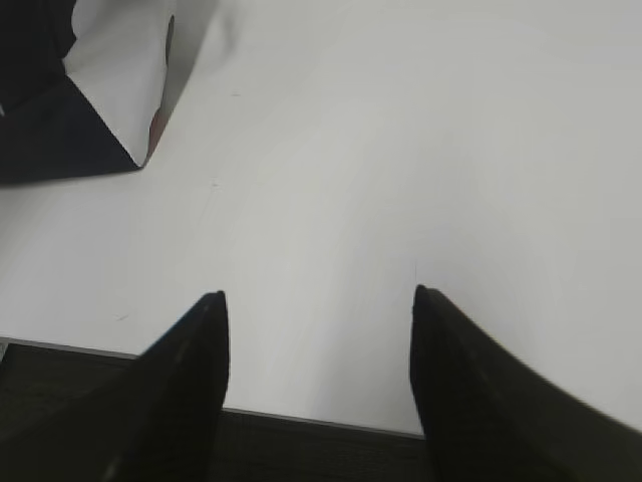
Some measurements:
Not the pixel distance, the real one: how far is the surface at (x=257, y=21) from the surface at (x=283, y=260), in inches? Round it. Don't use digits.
eleven inches
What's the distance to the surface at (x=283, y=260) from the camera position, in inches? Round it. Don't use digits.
fourteen inches
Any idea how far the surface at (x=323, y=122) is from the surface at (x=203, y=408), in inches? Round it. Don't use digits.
fourteen inches
